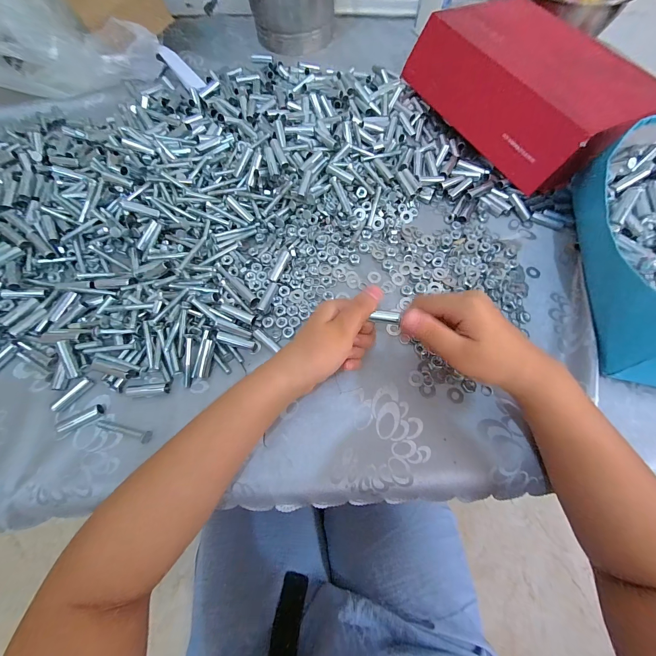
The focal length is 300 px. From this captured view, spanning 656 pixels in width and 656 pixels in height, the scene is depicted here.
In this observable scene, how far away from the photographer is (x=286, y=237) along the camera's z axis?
0.38 m

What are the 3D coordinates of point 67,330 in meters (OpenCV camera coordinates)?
(-0.281, 0.003, 0.321)

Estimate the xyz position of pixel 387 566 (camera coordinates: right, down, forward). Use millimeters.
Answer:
(79, 318, 397)

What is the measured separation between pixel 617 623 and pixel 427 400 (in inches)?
8.58

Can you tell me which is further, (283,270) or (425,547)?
(425,547)

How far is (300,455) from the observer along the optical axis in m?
0.28

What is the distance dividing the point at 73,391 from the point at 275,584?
1.097ft

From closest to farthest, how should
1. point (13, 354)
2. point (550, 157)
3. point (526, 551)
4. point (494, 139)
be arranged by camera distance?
point (13, 354)
point (550, 157)
point (494, 139)
point (526, 551)

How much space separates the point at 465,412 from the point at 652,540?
149mm

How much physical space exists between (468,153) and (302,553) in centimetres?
61.7

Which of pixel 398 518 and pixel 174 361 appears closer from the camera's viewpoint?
pixel 174 361

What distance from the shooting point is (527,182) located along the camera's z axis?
1.267 ft

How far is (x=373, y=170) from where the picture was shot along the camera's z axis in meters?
0.40

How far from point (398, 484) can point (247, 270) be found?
28.1 centimetres

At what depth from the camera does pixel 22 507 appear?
0.887ft

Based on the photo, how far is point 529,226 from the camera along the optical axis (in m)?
0.40

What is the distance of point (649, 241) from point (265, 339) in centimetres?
39.3

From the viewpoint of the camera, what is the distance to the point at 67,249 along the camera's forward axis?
36.5cm

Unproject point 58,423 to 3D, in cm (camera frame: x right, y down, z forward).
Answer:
(-26.3, 9.4, 29.1)

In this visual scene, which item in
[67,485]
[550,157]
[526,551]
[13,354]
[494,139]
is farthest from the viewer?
[526,551]

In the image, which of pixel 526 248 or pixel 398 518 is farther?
pixel 398 518

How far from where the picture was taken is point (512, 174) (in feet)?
1.31

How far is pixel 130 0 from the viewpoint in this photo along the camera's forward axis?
47.3cm
